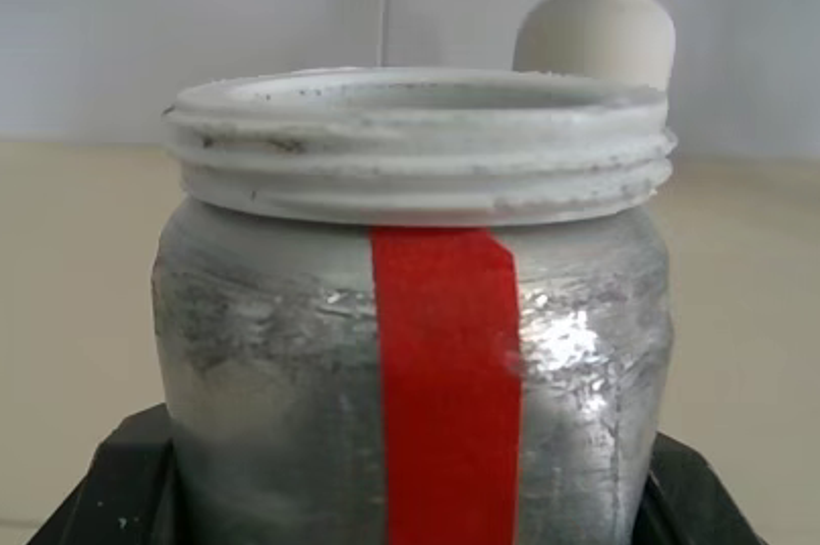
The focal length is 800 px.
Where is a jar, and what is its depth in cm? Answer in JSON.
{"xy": [281, 452], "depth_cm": 6.3}
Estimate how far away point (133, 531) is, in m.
0.067
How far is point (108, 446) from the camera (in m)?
0.077
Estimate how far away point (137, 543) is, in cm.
6.6
